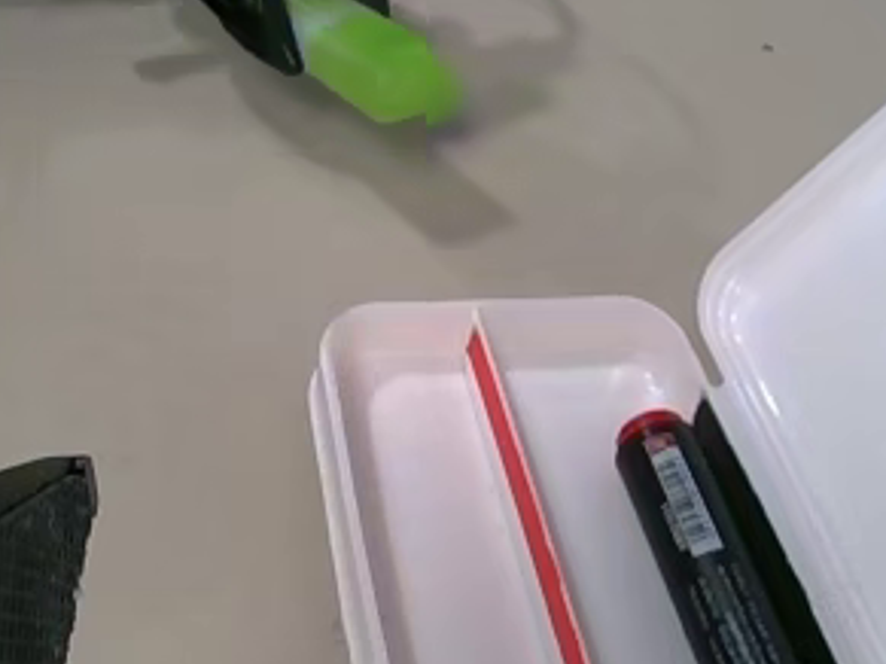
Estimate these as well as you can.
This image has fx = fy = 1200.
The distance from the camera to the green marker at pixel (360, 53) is 12 inches.
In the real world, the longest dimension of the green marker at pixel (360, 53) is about 2 inches.
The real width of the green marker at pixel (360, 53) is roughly 1 inch.
